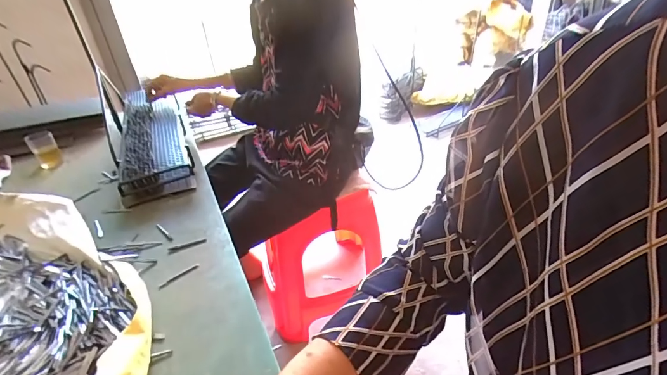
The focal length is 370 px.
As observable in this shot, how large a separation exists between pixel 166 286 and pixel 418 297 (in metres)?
0.437

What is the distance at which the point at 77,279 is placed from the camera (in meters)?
0.593

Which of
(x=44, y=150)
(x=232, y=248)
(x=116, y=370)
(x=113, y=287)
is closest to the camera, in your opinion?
(x=116, y=370)

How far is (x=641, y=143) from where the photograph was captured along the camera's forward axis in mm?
191

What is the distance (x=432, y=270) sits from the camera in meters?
0.345

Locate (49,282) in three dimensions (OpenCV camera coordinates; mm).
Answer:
(-466, 156, 604)

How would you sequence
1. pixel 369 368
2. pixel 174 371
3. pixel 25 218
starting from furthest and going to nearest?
pixel 25 218
pixel 174 371
pixel 369 368

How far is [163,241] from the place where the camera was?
698 millimetres

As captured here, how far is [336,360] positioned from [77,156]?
1.087 m

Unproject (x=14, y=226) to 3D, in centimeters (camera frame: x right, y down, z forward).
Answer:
(-66.0, 8.1, 76.3)

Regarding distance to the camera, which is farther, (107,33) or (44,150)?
(107,33)

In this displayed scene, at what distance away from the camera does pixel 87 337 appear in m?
0.490

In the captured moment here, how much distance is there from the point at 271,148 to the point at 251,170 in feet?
0.474

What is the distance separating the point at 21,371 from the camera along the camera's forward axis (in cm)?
47.0

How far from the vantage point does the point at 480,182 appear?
288 mm

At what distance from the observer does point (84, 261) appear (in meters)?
0.623

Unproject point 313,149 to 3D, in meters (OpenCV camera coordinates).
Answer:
(-0.049, -0.094, 0.903)

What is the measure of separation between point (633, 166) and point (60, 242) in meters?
0.806

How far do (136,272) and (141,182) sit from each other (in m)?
0.264

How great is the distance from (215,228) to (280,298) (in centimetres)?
48.4

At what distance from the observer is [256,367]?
47.4 cm

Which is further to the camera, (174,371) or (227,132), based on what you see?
(227,132)
